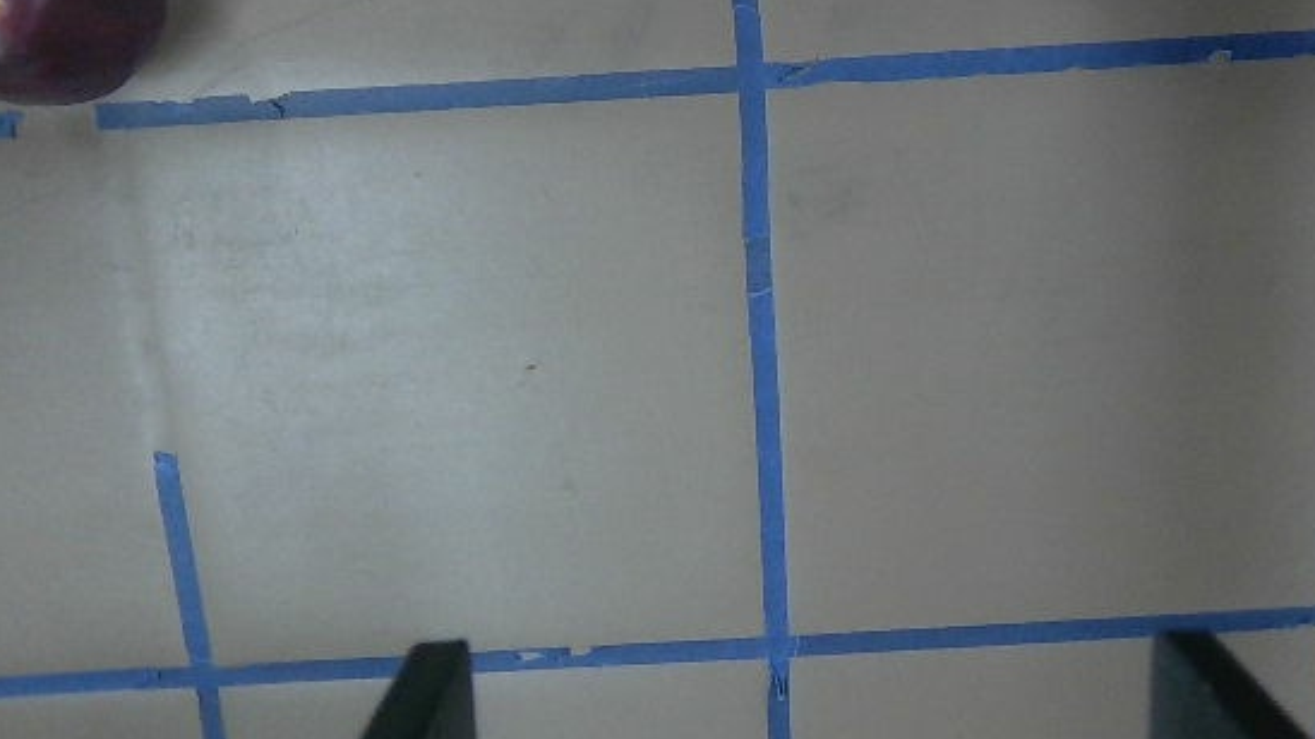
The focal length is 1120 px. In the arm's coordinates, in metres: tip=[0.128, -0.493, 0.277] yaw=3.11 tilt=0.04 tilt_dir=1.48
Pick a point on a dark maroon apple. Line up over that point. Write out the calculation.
Dark maroon apple: pixel (58, 5)
Where the gripper would land: (756, 298)
Error right in the picture ≈ -0.218 m
Error up in the picture ≈ 0.113 m
Picture right, in the arm's axes = (cos(yaw), sin(yaw)) = (cos(3.11), sin(3.11)) = (-1.000, 0.032)
Picture up, in the arm's axes = (-sin(yaw), cos(yaw)) = (-0.032, -1.000)
Move = error right × picture right + error up × picture up = -0.218 × (-1.000, 0.032) + 0.113 × (-0.032, -1.000) = (0.214, -0.120) m
New position = tip + move = (0.128, -0.493) + (0.214, -0.120) = (0.342, -0.613) m
Length of the move = √(0.214² + (-0.120)²) = 0.245 m
Lined up before moving (within 0.02 m)? 0.245 ≥ 0.02, so no
